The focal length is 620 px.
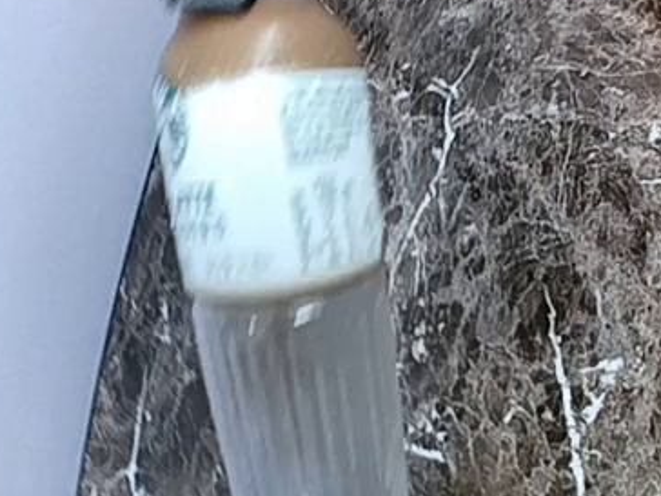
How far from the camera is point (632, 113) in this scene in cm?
39.8

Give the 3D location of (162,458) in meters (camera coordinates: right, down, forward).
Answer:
(-0.156, 0.191, 0.535)

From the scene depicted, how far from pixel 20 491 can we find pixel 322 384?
0.576 metres

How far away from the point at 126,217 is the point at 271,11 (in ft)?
2.043

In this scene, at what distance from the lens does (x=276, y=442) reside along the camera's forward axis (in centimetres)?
14.7

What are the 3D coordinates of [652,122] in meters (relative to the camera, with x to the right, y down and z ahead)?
(0.221, -0.092, 0.387)

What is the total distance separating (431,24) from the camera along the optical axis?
21.13 inches

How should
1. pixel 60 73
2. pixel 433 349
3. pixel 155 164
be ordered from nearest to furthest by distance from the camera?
pixel 433 349, pixel 60 73, pixel 155 164

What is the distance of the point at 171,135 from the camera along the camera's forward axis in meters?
0.134

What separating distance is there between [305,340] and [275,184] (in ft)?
0.119

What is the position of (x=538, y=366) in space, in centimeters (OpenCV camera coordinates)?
(13.3, 7.3, 37.6)

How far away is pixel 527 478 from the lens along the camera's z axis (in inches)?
13.89

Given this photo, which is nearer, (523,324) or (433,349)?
(523,324)

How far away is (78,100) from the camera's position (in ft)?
2.163

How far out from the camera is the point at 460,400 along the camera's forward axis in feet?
1.305

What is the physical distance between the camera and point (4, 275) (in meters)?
0.579

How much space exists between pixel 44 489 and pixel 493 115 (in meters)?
0.577

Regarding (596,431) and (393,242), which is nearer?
(596,431)

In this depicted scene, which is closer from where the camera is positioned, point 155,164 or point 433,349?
point 433,349

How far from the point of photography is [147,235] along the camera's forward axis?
2.181 feet

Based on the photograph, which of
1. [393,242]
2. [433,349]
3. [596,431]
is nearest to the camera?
[596,431]

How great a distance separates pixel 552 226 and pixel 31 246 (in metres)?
0.506

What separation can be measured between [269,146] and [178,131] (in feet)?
0.069
